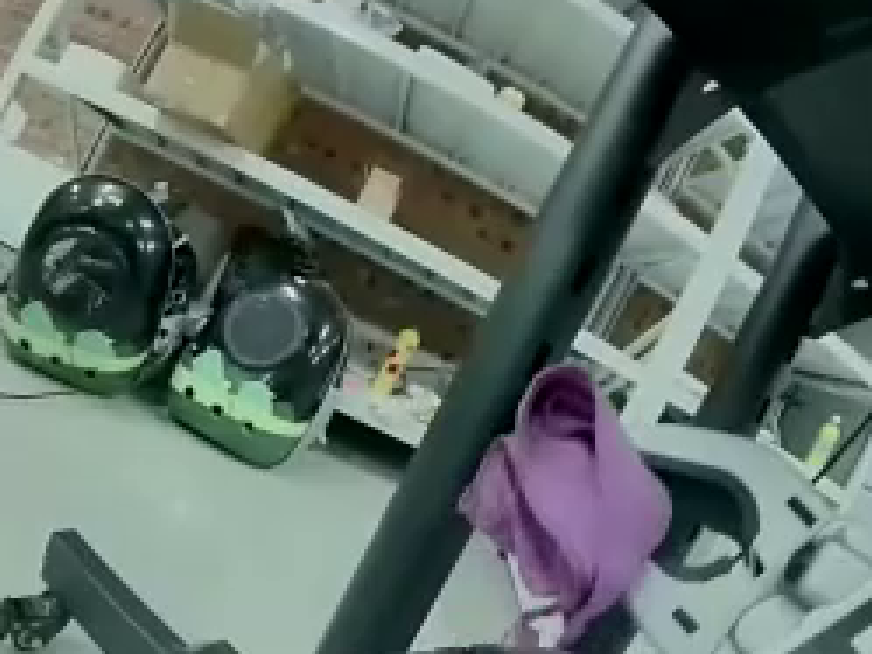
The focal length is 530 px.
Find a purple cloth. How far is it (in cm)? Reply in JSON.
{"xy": [569, 498], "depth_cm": 21.3}
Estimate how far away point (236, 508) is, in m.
0.86
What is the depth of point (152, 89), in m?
1.03
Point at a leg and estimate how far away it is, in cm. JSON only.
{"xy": [593, 208], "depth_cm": 25.7}
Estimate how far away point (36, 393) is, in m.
0.82
